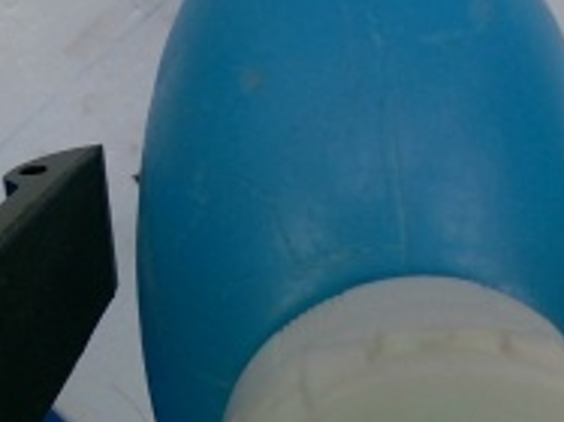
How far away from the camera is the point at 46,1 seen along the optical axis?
21.3 cm

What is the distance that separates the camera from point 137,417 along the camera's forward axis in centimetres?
25.7

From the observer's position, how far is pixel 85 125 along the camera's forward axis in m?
0.224

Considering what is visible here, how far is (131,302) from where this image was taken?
244mm
